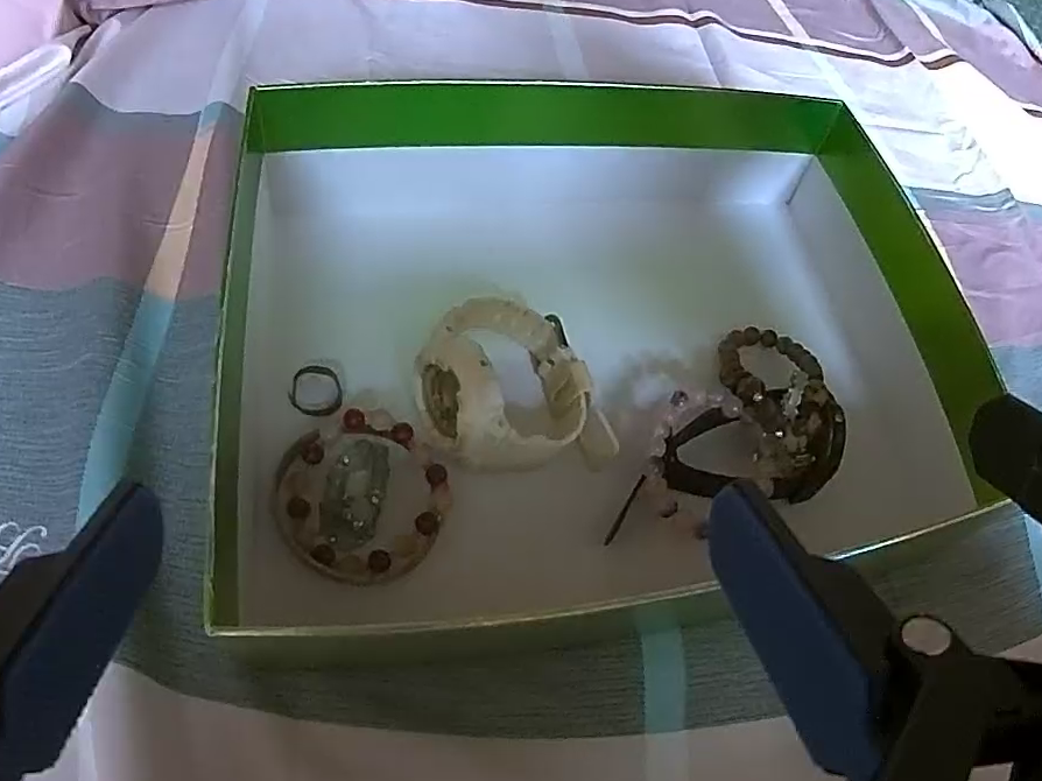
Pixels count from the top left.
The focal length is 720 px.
Is the jewelry near (x=549, y=416) broader than 1.3 in? Answer yes or no.
yes
in the photo, does the green box near (x=549, y=111) have to go down or up to get to the jewelry near (x=549, y=416)?
down
